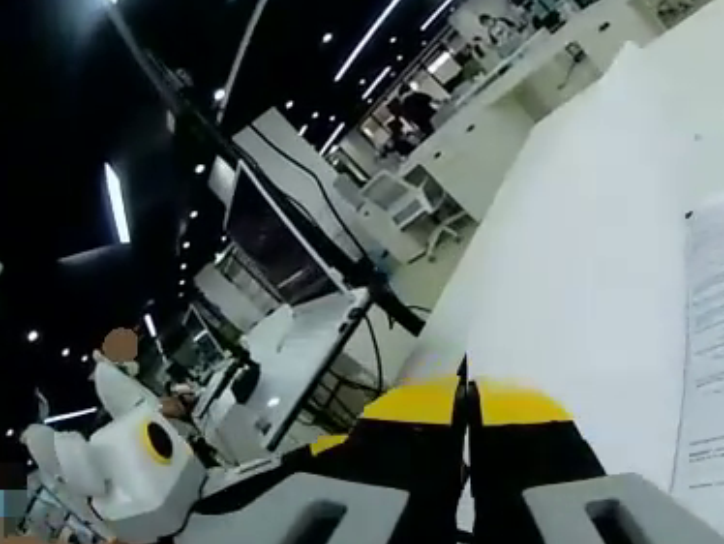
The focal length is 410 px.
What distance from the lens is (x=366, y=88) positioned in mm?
5371

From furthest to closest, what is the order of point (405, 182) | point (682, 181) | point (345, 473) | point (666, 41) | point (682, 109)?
1. point (405, 182)
2. point (666, 41)
3. point (682, 109)
4. point (682, 181)
5. point (345, 473)

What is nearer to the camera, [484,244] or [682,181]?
[682,181]

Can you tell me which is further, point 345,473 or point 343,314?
point 343,314

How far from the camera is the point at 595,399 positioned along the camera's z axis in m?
0.266

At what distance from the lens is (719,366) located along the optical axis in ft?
0.581

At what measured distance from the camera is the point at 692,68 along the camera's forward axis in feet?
1.454

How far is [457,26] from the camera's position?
507.8 centimetres

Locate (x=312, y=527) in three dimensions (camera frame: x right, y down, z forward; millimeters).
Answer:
(-10, 42, 58)

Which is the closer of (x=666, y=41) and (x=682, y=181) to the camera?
(x=682, y=181)

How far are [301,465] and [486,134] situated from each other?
2.555 meters

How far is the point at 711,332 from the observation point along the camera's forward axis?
0.198 m

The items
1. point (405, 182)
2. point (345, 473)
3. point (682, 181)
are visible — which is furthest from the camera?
point (405, 182)

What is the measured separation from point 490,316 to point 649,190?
0.256 meters

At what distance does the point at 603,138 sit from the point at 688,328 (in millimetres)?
487

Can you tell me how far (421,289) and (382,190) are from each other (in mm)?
887

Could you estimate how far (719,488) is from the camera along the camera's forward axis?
0.425 ft

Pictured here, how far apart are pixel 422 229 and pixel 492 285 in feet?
9.608

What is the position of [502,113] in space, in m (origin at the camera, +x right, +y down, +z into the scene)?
(0.930, -1.071, 2.493)

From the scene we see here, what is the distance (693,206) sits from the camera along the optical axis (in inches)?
11.49

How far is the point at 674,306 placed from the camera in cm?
24.4

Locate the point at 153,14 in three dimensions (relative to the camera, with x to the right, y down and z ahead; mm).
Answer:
(-1763, -1829, 2423)

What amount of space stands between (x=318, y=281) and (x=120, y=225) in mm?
3809
